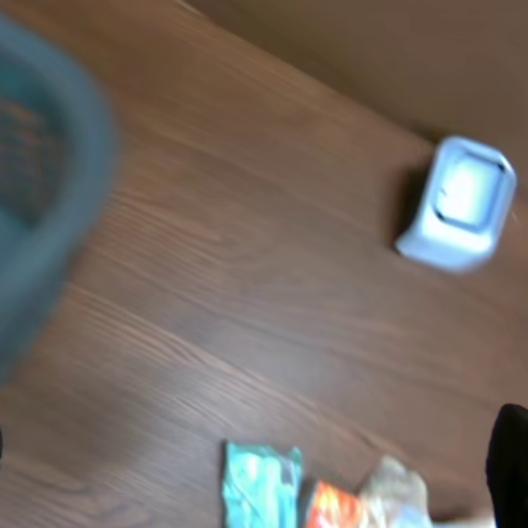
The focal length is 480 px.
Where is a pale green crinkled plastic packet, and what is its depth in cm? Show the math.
Location: (264, 471)
Edges: (223, 484), (297, 490)
Span in the image = √((297 - 223)² + (490 - 484)²) = 74 px
Physical span ≈ 7.1 cm
Distance from the camera = focal length × physical span / span in the image = 480 × 7.1 / 74 = 46.1 cm
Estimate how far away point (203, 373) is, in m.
0.49
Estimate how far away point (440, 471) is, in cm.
51.1
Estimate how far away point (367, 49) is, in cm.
55.8
